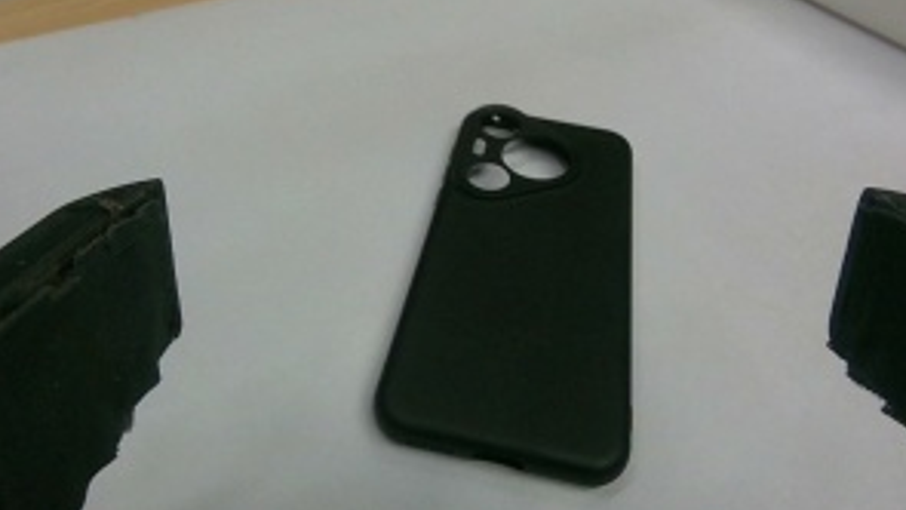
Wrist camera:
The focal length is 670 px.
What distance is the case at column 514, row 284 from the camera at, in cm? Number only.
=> 23.6
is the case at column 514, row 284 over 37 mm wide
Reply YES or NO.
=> YES
